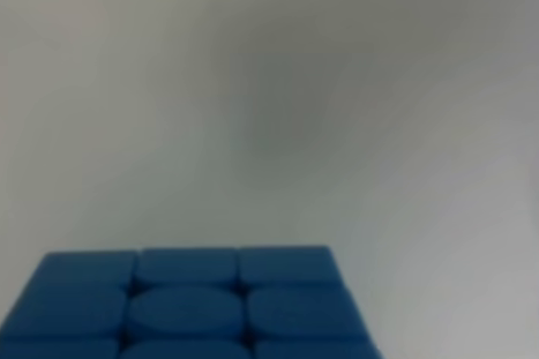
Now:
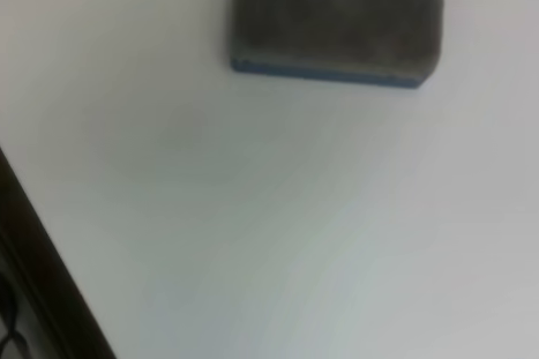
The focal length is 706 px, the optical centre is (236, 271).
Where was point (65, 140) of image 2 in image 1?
out of view
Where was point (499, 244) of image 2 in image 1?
out of view
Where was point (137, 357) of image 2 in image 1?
out of view
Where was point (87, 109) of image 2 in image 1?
out of view
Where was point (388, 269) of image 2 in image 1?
out of view
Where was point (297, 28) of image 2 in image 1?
out of view
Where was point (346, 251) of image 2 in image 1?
out of view
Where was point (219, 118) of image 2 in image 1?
out of view
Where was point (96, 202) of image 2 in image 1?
out of view
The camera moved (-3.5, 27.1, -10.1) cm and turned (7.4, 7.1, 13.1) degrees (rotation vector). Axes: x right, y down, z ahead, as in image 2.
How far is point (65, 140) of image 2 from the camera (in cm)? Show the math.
Match in image 1: out of view, so can't triangulate
Depth by eye ~ 37.1 cm
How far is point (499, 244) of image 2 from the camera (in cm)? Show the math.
Match in image 1: out of view, so can't triangulate
Depth by eye ~ 37.1 cm
